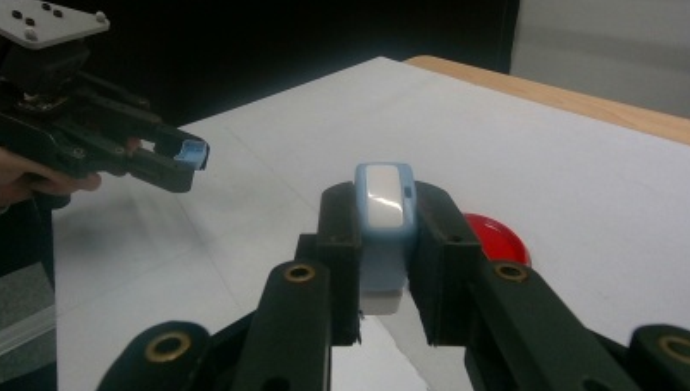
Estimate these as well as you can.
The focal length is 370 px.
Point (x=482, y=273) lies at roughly 7 centimeters from the camera.
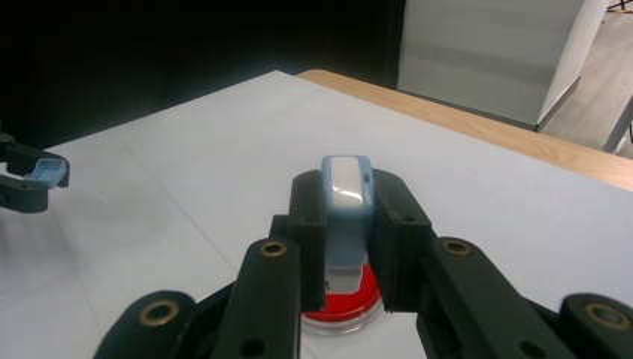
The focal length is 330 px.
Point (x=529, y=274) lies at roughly 22 centimeters from the camera.
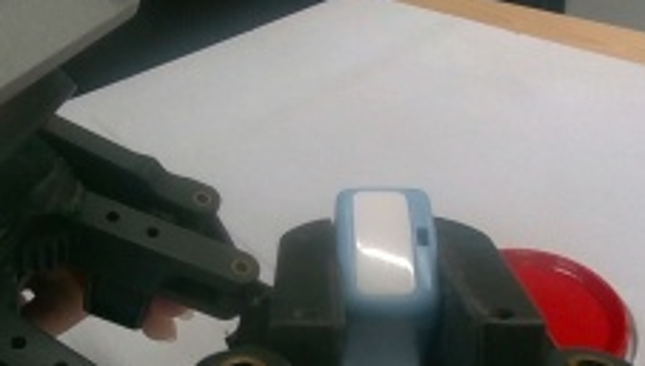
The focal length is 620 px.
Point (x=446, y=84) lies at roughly 44 centimeters from the camera.
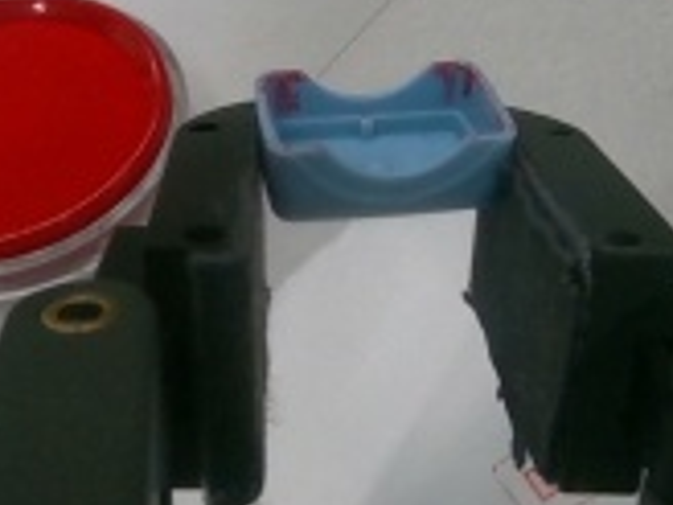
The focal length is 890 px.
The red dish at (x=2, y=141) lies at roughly 18 centimeters from the camera.
